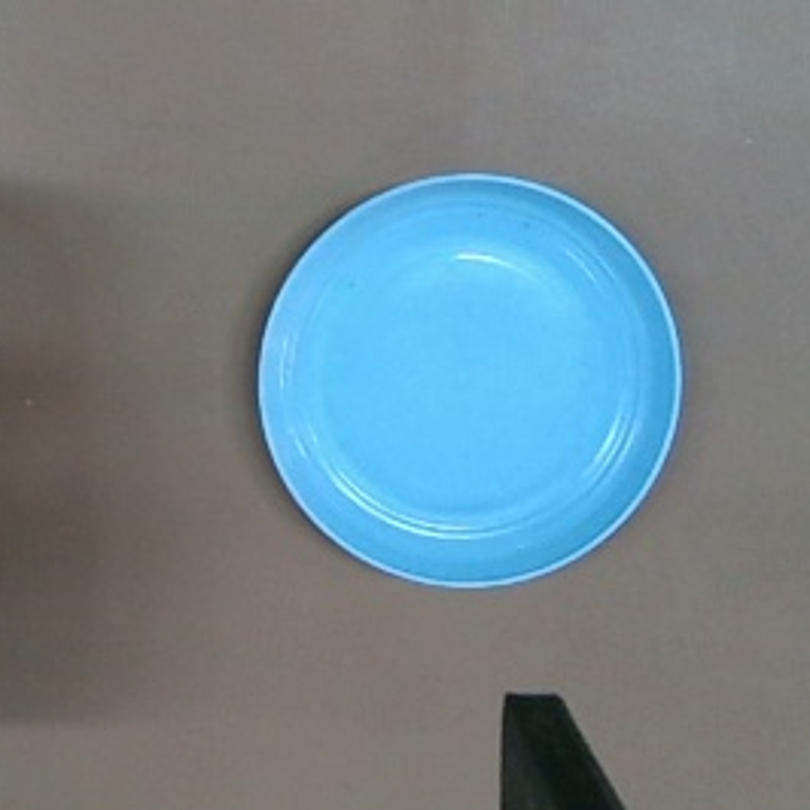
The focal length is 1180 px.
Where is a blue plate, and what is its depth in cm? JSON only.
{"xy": [473, 376], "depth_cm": 57.2}
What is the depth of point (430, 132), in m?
0.567
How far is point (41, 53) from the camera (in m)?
0.572
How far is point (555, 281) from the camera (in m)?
0.563
